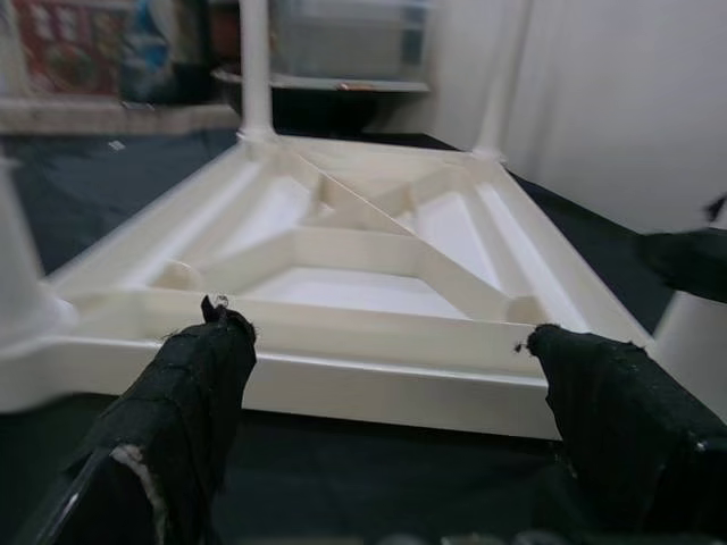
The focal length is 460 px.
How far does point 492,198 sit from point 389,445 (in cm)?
35.5

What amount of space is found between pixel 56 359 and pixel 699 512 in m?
0.23

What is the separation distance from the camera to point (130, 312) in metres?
0.23

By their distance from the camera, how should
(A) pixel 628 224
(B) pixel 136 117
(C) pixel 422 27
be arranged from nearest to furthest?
1. (A) pixel 628 224
2. (C) pixel 422 27
3. (B) pixel 136 117

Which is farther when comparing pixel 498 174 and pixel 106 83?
pixel 106 83

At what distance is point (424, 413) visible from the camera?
0.673ft

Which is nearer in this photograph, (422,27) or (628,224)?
(628,224)

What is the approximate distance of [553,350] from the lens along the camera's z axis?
0.10 metres

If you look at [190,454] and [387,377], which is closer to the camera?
[190,454]

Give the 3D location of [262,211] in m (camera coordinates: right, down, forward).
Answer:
(-0.100, -0.060, 0.445)

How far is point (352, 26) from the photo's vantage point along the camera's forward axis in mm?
760

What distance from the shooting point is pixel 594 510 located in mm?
81

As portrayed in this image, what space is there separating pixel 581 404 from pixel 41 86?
1.16m

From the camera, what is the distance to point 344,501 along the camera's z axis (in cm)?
18.0

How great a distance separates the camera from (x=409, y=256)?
1.083 ft

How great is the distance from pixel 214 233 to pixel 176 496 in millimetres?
309

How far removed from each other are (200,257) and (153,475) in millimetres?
279

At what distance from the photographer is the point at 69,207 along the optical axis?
0.43 m

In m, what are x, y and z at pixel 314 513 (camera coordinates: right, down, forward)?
(-0.020, 0.091, 0.174)

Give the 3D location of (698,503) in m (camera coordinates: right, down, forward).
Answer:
(0.045, 0.031, 0.063)

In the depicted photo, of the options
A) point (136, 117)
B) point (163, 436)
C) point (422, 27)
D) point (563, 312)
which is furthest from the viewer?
point (136, 117)

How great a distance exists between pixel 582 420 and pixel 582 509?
0.051 feet

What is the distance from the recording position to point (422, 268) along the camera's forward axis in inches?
12.95
